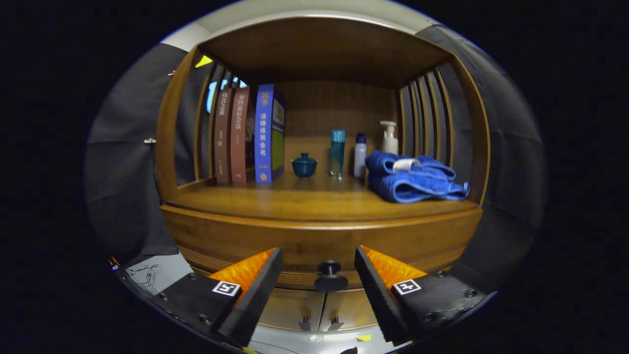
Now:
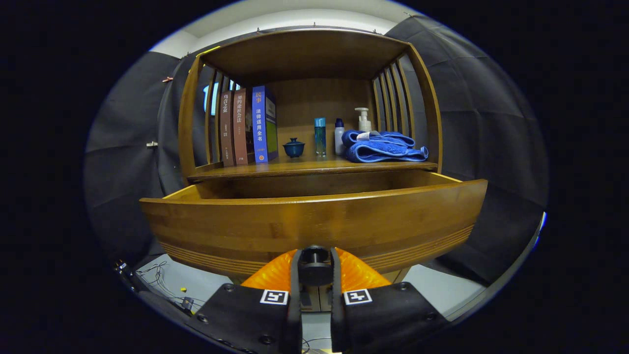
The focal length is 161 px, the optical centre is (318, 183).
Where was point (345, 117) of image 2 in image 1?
[367, 131]
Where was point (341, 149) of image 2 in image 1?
[362, 172]
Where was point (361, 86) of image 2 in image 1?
[386, 95]
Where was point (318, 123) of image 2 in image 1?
[337, 137]
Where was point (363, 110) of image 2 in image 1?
[390, 125]
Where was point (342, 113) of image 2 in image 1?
[363, 126]
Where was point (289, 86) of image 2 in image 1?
[303, 89]
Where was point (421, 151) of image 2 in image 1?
[464, 188]
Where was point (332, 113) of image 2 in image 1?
[351, 124]
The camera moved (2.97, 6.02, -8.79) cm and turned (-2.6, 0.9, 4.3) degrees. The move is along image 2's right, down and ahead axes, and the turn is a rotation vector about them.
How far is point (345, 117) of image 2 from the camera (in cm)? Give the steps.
Same point in image 1: (367, 131)
Lens distortion: too large to triangulate
Estimated depth: about 55.2 cm
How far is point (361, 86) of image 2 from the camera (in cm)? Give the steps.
Same point in image 1: (386, 95)
Lens distortion: too large to triangulate
Estimated depth: about 51.9 cm
